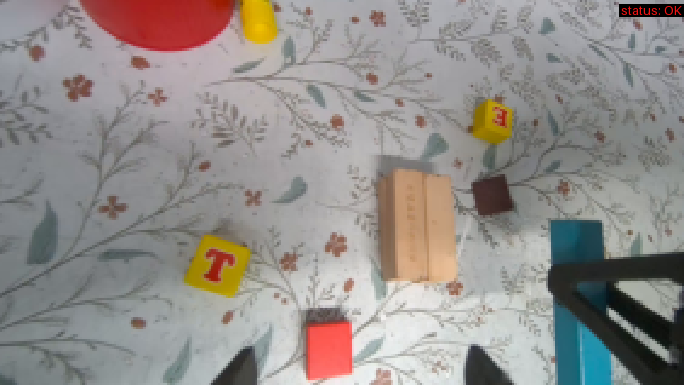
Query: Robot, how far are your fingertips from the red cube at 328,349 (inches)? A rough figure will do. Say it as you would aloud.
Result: Four inches.
